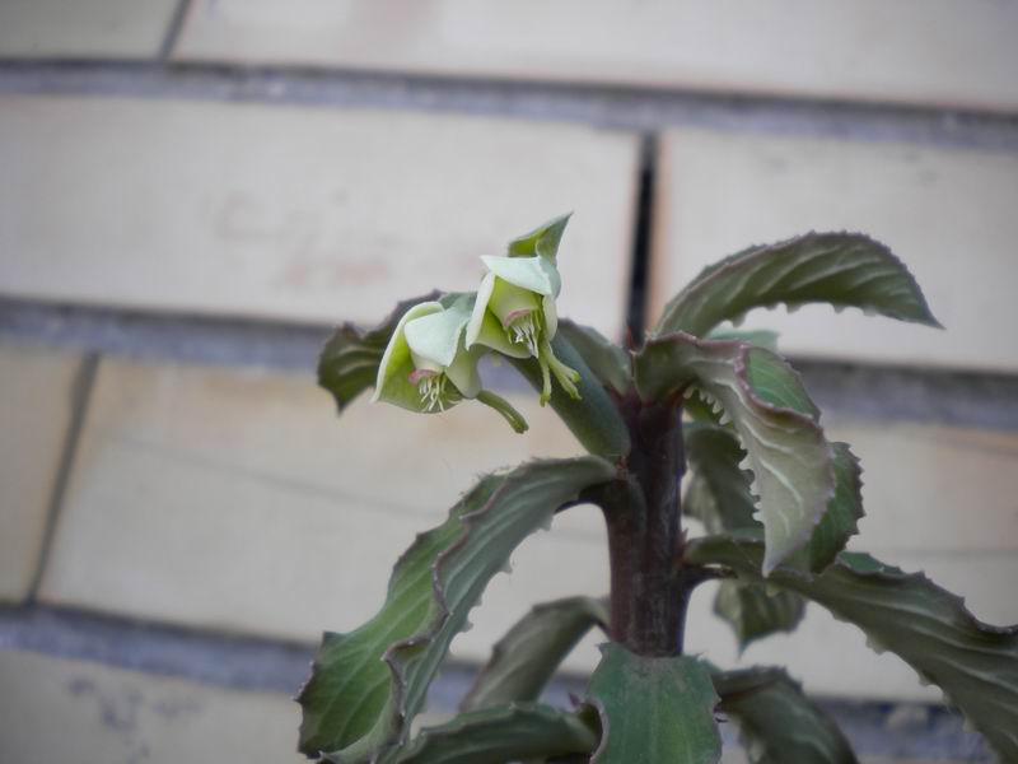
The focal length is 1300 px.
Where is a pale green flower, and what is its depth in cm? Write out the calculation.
Position in the image: (435, 362)
Edges: (397, 324), (518, 432)
Span in the image = sqrt((518 - 397)**2 + (432 - 324)**2) = 162 px
Real span ~ 2.7 cm
Depth = focal length * real span / span in the image = 1300 * 2.7 / 162 = 21.7 cm
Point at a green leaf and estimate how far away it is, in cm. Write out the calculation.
Position in the image: (798, 282)
Edges: (666, 307), (910, 274)
Span in the image = sqrt((910 - 666)**2 + (307 - 274)**2) = 246 px
Real span ~ 4.7 cm
Depth = focal length * real span / span in the image = 1300 * 4.7 / 246 = 24.8 cm
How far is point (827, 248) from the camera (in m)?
0.245
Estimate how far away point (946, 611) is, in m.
0.235
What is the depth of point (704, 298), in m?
0.256
